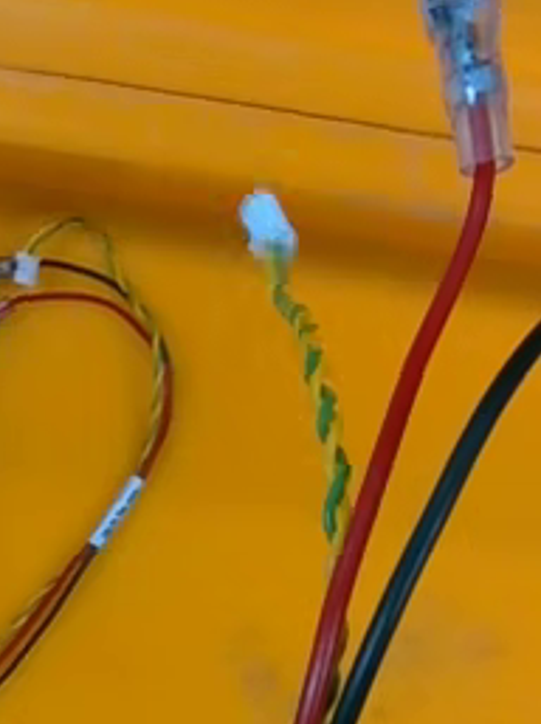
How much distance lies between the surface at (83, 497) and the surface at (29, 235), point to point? Approx. 2.9 inches
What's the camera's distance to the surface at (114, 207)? Approx. 12.2 inches
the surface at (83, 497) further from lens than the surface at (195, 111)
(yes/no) Yes
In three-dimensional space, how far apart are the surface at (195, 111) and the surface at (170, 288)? Approx. 2.9 inches
